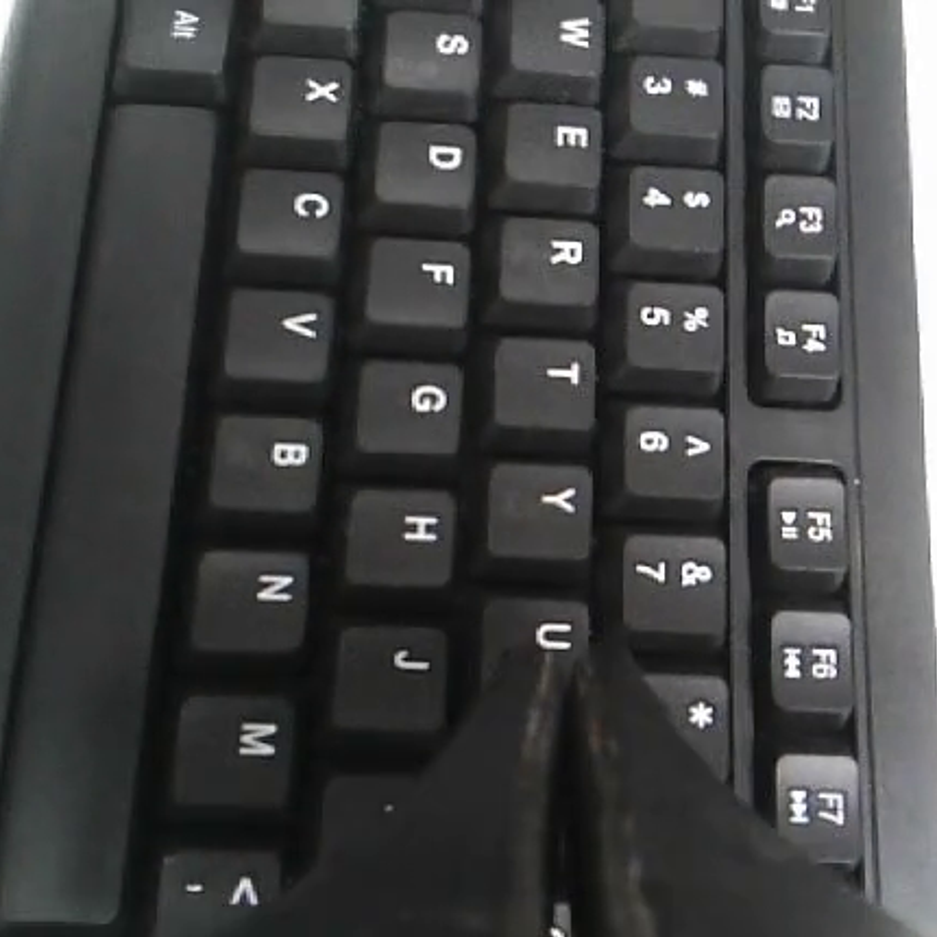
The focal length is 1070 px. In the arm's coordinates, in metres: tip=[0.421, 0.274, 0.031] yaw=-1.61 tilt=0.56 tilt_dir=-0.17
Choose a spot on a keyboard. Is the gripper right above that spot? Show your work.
Keyboard: pixel (402, 338)
Spot straight below the gripper: (545, 767)
Offset right in the picture ≈ -0.021 m
Offset up in the picture ≈ 0.060 m
Picture right, in the arm's axes = (cos(yaw), sin(yaw)) = (cos(-1.61), sin(-1.61)) = (-0.039, -0.999)
Picture up, in the arm's axes = (-sin(yaw), cos(yaw)) = (0.999, -0.039)
Move = offset right × picture right + offset up × picture up = -0.021 × (-0.039, -0.999) + 0.060 × (0.999, -0.039) = (0.061, 0.019) m
Target = tip + move = (0.421, 0.274) + (0.061, 0.019) = (0.482, 0.293) m
Length of the move = √(0.061² + 0.019²) = 0.064 m
Lined up (within 0.02 m)? 0.064 ≥ 0.02, so no
